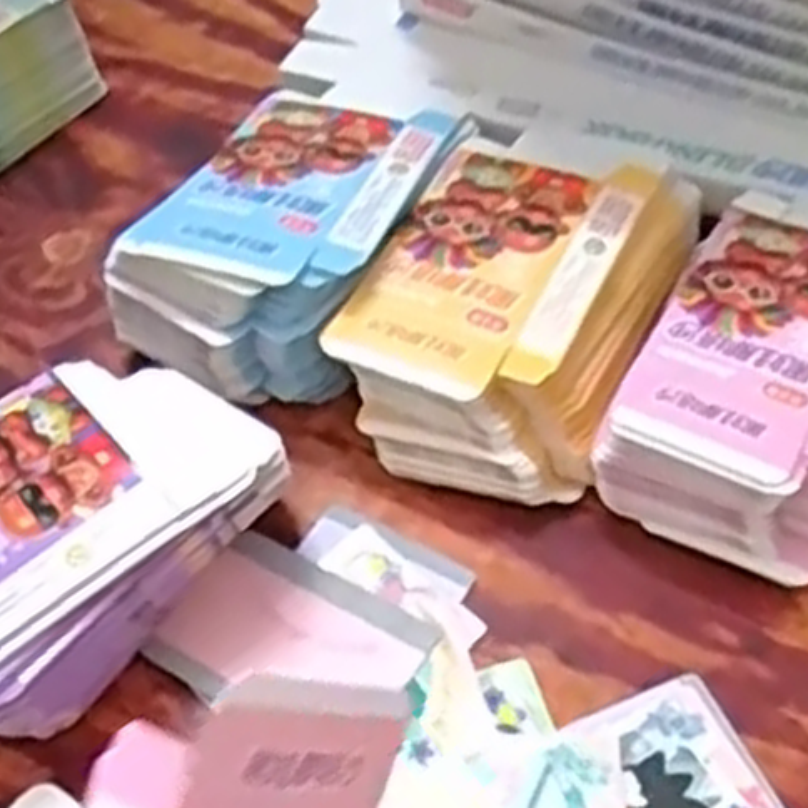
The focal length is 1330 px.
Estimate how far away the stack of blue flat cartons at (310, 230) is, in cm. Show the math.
Opposite edges: (351, 108), (215, 394)
True size ≈ 13.1 cm
Apparent size = √((351 − 215)² + (394 − 108)²) = 317 px
Depth = focal length × true size / apparent size = 1330 × 13.1 / 317 = 55.0 cm
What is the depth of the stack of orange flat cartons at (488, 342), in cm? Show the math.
Opposite edges: (573, 138), (425, 483)
True size ≈ 14.8 cm
Apparent size = √((573 − 425)² + (483 − 138)²) = 375 px
Depth = focal length × true size / apparent size = 1330 × 14.8 / 375 = 52.5 cm
